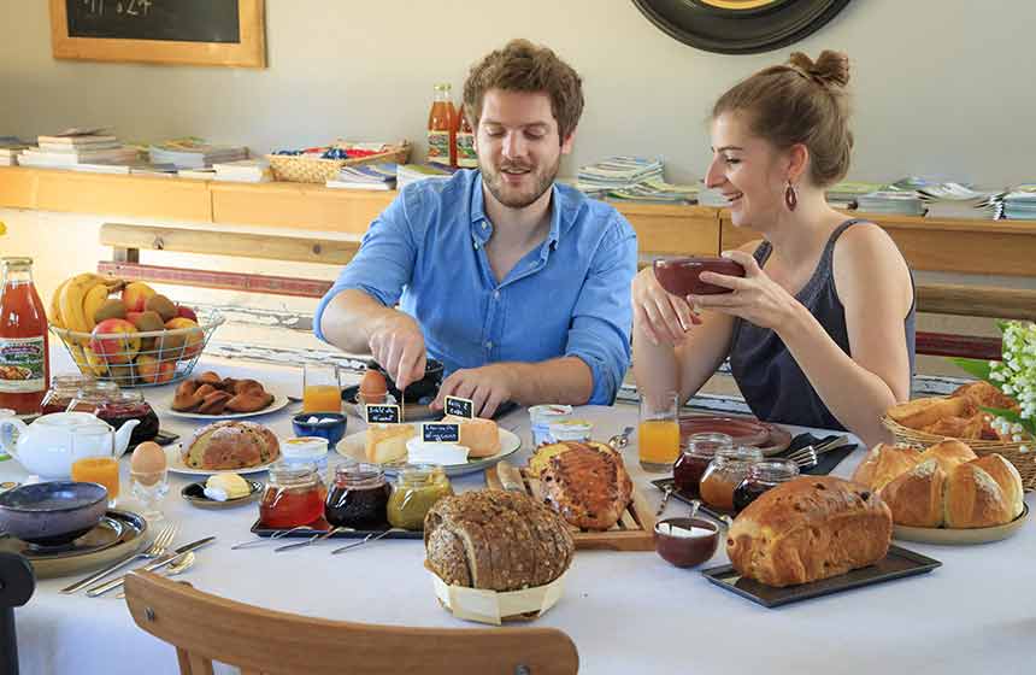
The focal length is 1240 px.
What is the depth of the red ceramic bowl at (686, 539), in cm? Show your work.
Edge pixels: (654, 539), (719, 539)
Real size ≈ 7.7 cm
Size in pixels = 719 - 654 = 65 px
Distance from the camera = focal length · real size / size in pixels = 1240 · 7.7 / 65 = 146.9 cm
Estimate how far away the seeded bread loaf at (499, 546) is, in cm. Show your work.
Edge pixels: (423, 540), (573, 540)
Real size ≈ 15.7 cm
Size in pixels = 573 - 423 = 150 px
Distance from the camera = focal length · real size / size in pixels = 1240 · 15.7 / 150 = 129.8 cm
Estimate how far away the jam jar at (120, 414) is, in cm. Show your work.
Edge pixels: (106, 394), (150, 441)
Real size ≈ 10.0 cm
Size in pixels = √((150 - 106)² + (441 - 394)²) = 64 px
Distance from the camera = focal length · real size / size in pixels = 1240 · 10.0 / 64 = 193.8 cm
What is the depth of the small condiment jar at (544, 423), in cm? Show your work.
Edge pixels: (528, 413), (573, 413)
Real size ≈ 6.9 cm
Size in pixels = 573 - 528 = 45 px
Distance from the camera = focal length · real size / size in pixels = 1240 · 6.9 / 45 = 190.1 cm
